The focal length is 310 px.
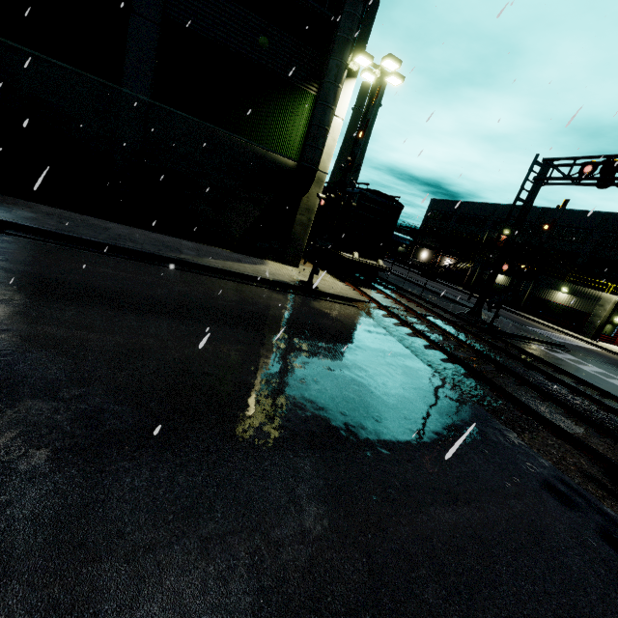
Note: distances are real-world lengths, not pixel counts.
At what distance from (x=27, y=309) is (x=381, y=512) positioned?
631 cm

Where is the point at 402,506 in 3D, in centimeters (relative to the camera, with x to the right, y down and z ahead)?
(112, 238, 373)

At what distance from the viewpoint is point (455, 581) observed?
304 cm

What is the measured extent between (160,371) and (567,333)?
38907 mm

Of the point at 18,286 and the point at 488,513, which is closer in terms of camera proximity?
the point at 488,513

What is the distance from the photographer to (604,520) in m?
4.69

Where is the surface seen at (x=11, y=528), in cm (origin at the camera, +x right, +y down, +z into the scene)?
(-226, 167, 235)

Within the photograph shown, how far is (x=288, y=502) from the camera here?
3.30 meters

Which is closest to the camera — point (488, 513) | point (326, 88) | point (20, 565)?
point (20, 565)

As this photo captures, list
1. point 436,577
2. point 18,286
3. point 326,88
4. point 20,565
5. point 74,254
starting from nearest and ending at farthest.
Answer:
point 20,565 < point 436,577 < point 18,286 < point 74,254 < point 326,88

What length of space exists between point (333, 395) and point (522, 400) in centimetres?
601

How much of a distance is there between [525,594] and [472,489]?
1333 mm

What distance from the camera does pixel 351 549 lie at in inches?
119

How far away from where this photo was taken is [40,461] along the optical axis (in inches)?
114

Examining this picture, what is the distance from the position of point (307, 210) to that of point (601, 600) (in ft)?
49.9

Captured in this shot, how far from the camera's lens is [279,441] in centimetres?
412

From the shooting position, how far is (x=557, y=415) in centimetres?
807

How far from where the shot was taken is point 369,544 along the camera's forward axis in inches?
123

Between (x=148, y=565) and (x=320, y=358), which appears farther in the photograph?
(x=320, y=358)

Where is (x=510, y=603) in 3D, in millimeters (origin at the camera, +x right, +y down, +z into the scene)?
(1962, 2866, 3012)

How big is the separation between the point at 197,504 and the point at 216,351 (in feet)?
10.4

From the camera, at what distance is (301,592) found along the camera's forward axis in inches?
100

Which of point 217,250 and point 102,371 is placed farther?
point 217,250
